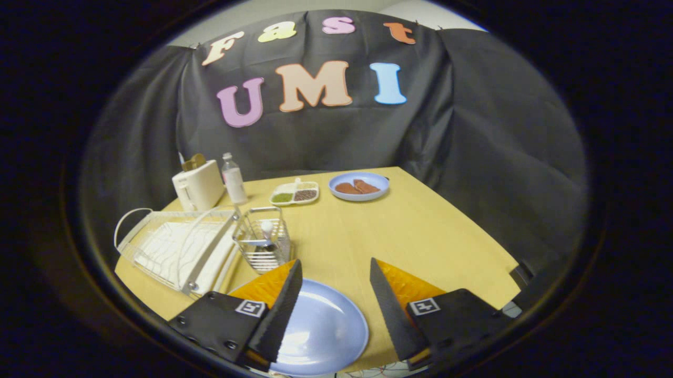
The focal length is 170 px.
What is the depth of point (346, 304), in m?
0.19
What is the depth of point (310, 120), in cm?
73.0
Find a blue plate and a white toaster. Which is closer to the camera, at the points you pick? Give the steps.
Blue plate: at (372, 179), depth ≈ 58.2 cm
White toaster: at (197, 182), depth ≈ 43.3 cm
Depths: 43.3 < 58.2
Closer: white toaster
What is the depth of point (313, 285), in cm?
22.5
